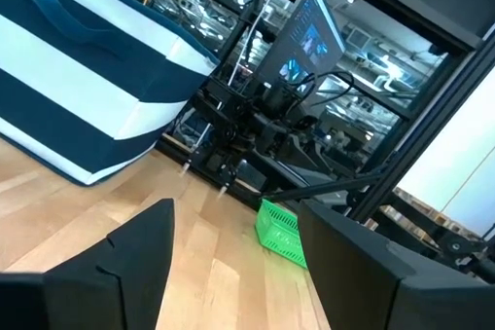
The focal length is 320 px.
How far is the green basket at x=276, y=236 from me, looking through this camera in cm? 50.4 cm.
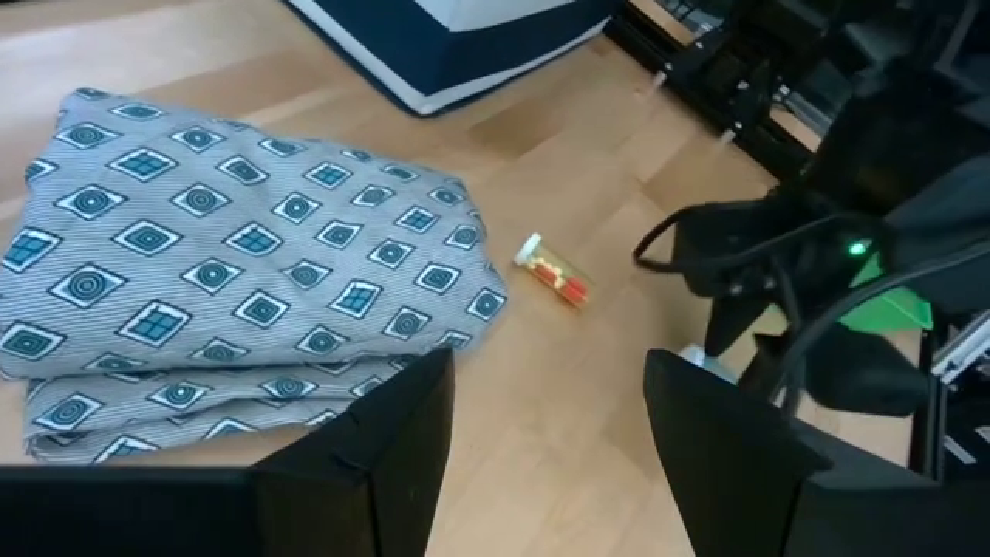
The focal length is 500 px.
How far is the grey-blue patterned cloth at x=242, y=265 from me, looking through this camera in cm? 23.5 cm.
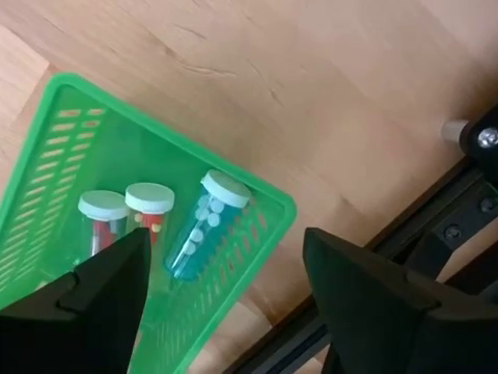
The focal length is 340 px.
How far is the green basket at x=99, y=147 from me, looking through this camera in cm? 19.2 cm.
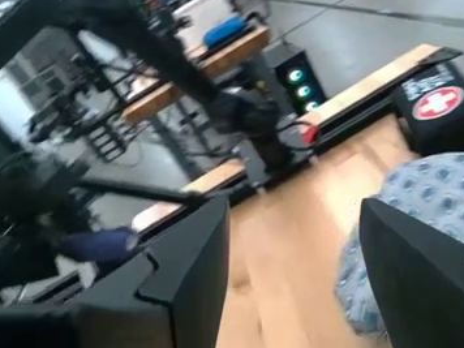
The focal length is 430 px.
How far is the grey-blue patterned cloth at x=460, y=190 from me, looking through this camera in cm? 42.0 cm.
